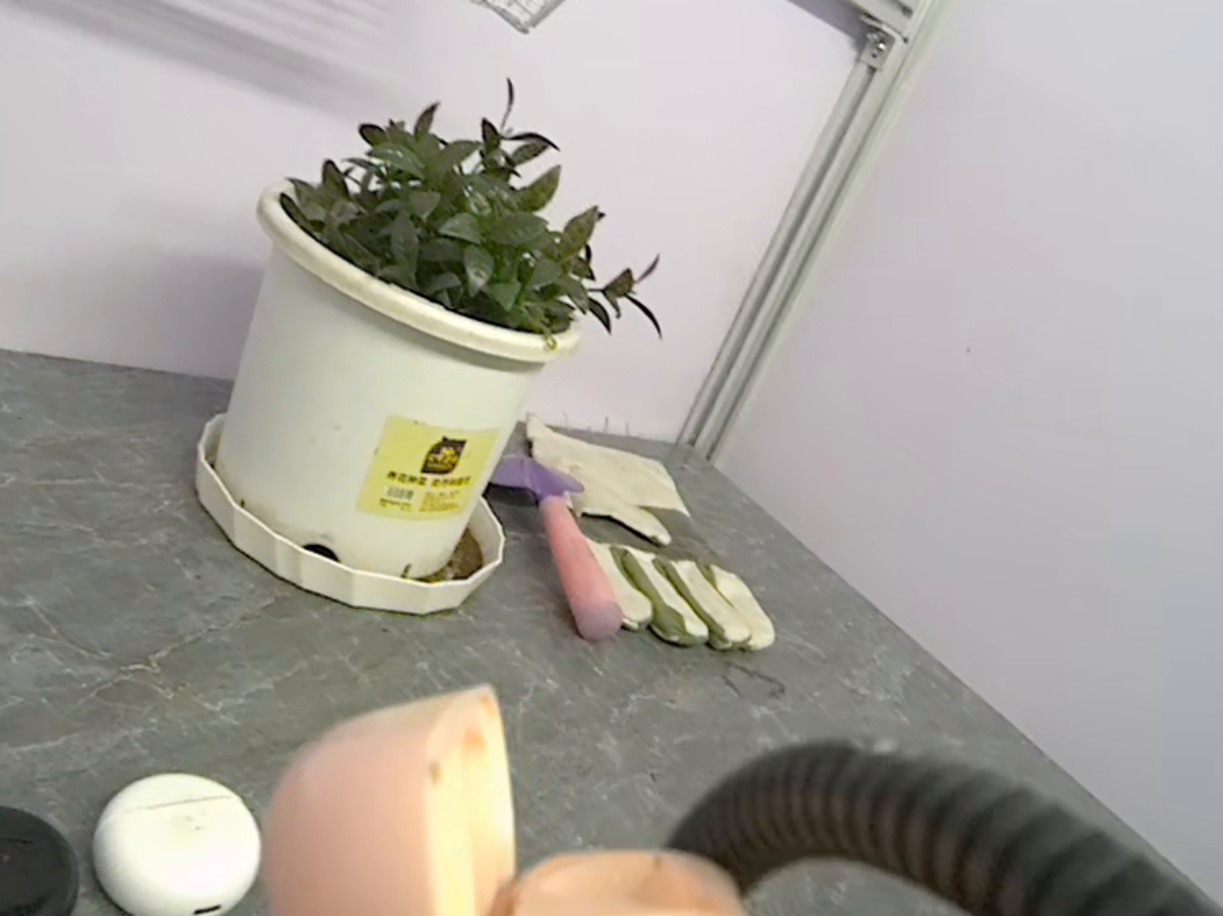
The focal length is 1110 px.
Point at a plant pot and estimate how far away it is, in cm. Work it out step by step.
Location: (381, 388)
Edges: (287, 540), (408, 292)
Apparent span = √((408 - 287)² + (540 - 292)²) = 276 px
Physical span ≈ 13.2 cm
Depth = focal length · physical span / apparent span = 1110 · 13.2 / 276 = 53.1 cm
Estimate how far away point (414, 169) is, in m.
0.492
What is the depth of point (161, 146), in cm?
65.0
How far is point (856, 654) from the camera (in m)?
0.759
